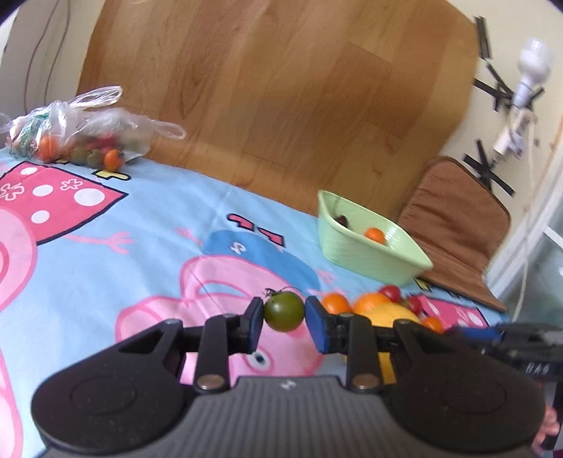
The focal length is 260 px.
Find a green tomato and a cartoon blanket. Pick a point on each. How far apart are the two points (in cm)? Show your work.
Green tomato: pixel (283, 312), depth ≈ 14.6 cm
Cartoon blanket: pixel (141, 247), depth ≈ 21.6 cm
Difference across the image ≈ 13.8 cm
Depth difference = 21.6 - 14.6 = 7.0 cm
Straight-line distance = √(difference across the image² + depth difference²) = √(13.8² + 7.0²) = 15.5 cm
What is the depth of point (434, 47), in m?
0.339
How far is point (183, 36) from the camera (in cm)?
33.6
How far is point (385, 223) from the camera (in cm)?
46.9
